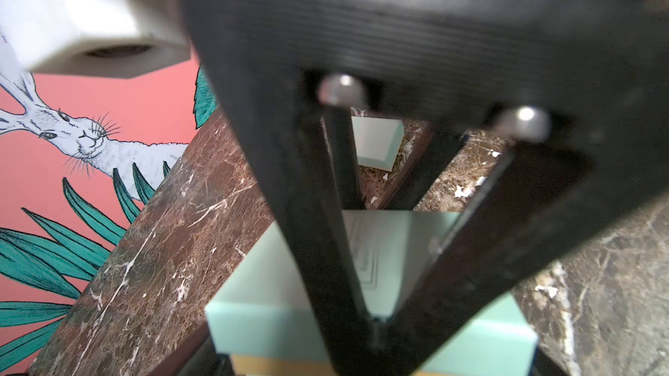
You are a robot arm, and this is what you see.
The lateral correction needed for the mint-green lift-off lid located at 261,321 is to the left.
